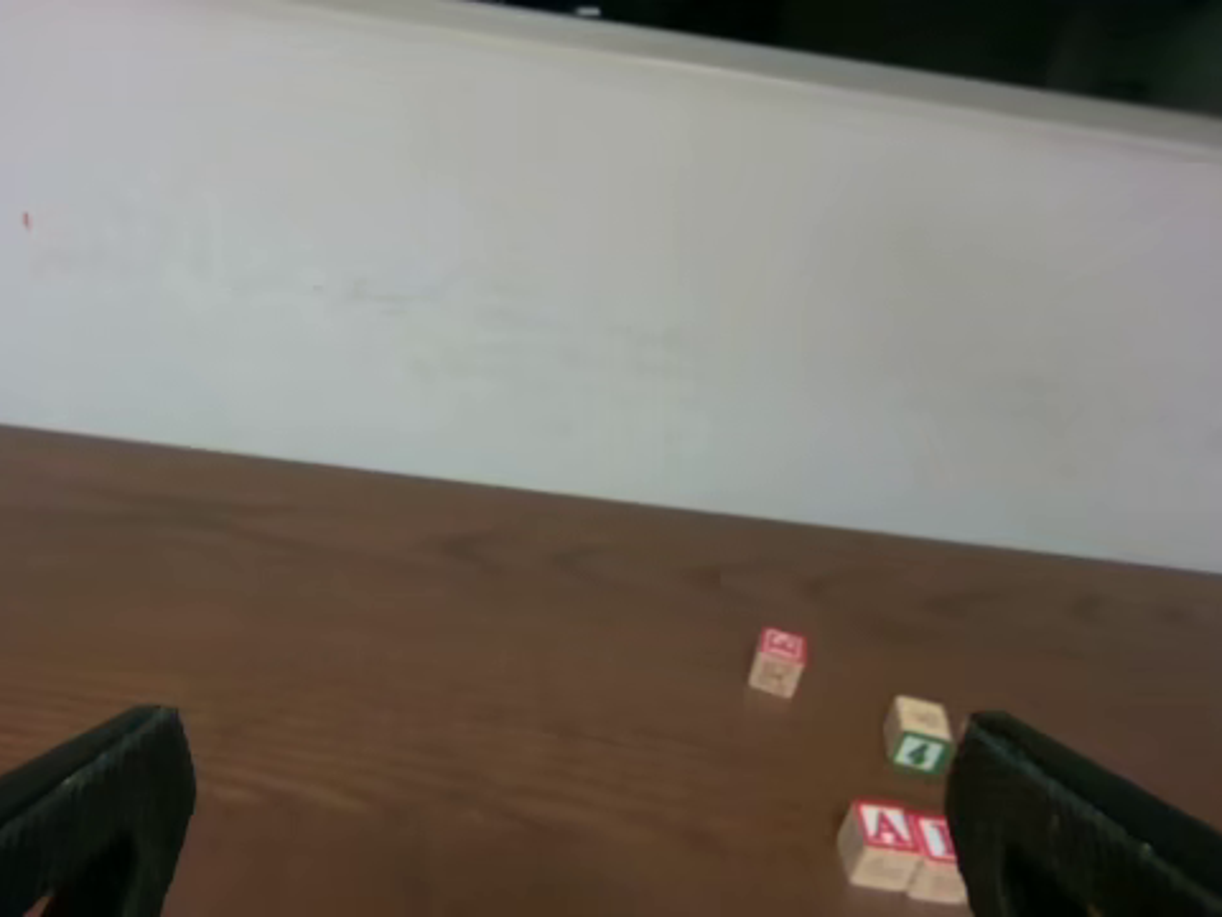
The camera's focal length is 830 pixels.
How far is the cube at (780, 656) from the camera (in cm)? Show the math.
True size ≈ 4.0 cm
Edges: (771, 691), (788, 632)
Size in the image = √((788 − 771)² + (691 − 632)²) = 61 px
Distance = focal length × true size ÷ size in the image = 830 × 4.0 ÷ 61 = 54.4 cm
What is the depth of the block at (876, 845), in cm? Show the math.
True size ≈ 4.0 cm
Edges: (838, 845), (917, 845)
Size in the image = 917 − 838 = 79 px
Distance = focal length × true size ÷ size in the image = 830 × 4.0 ÷ 79 = 42.0 cm
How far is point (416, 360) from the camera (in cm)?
72.5
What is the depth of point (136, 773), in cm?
8.5
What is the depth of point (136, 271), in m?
0.696
